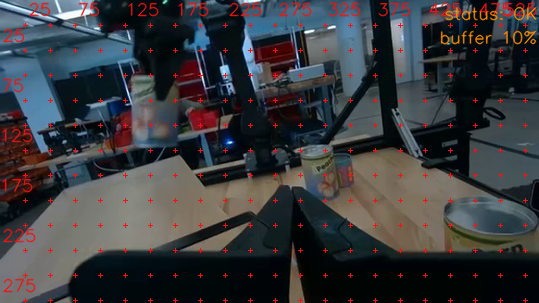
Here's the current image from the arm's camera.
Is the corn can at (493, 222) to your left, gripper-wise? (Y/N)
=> N.
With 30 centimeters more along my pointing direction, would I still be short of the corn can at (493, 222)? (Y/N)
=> N.
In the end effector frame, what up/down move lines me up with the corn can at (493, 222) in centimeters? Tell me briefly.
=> Just 9.2 centimeters down.
